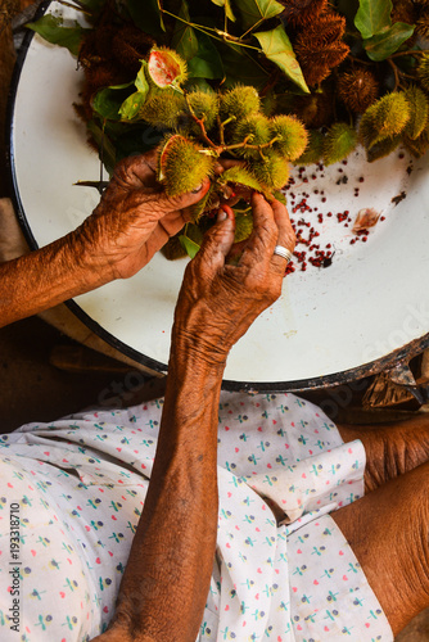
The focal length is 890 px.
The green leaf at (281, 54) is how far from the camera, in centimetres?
69.6 centimetres or so.
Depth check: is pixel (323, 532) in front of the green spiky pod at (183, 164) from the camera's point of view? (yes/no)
no
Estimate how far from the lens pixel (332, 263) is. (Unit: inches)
Pixel (332, 263) sits about 35.9 inches away.
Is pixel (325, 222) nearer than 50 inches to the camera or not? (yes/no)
yes
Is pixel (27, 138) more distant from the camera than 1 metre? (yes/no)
no
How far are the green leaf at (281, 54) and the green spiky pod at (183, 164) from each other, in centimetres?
Looks like 14.9 centimetres.
